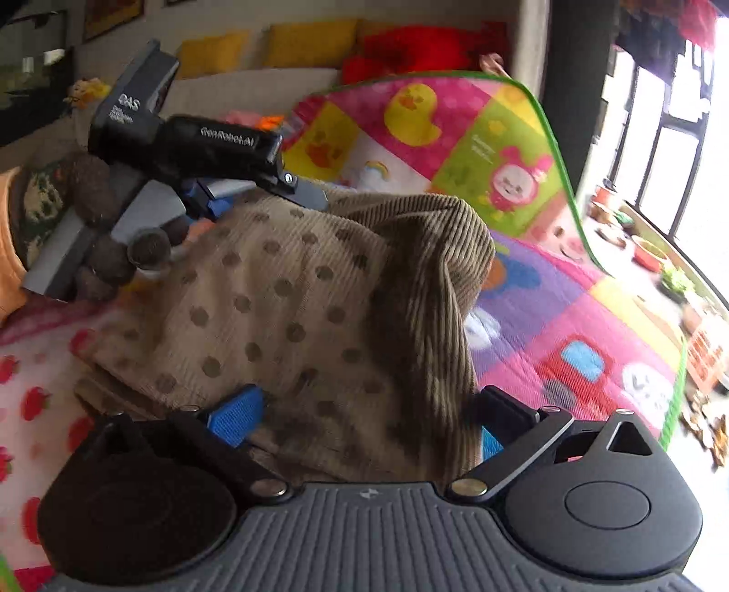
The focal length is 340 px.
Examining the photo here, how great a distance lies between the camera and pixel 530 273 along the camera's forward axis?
1.080 feet

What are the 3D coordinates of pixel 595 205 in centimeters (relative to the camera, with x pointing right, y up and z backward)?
(204.9, 93.2, -247.4)

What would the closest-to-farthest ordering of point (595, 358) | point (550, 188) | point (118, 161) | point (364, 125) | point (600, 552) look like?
1. point (600, 552)
2. point (118, 161)
3. point (595, 358)
4. point (550, 188)
5. point (364, 125)

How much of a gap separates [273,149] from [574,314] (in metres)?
0.292

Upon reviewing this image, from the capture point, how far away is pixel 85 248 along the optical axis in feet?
0.494

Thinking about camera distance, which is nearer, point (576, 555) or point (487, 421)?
point (576, 555)

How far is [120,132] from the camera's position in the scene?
5.67 inches

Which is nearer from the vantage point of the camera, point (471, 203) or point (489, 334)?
point (489, 334)

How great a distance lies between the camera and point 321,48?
42.43 inches

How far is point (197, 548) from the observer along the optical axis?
38mm

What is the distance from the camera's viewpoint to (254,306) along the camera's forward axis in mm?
149

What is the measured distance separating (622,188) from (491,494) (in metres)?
3.726

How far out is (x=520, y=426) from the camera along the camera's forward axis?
95mm

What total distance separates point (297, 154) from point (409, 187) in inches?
13.86

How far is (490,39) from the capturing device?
758 millimetres

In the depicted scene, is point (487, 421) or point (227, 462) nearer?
point (227, 462)

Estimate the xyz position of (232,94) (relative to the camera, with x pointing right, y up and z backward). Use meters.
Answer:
(-0.579, 0.910, -1.151)

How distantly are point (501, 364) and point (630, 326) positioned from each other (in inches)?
7.23

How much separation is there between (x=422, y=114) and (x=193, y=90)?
4.294 ft

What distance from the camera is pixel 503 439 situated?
10.2 cm

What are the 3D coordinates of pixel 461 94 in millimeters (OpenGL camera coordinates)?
(160, 372, -491)

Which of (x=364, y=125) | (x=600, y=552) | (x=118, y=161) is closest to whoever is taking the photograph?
(x=600, y=552)

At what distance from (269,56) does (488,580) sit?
5.310 ft
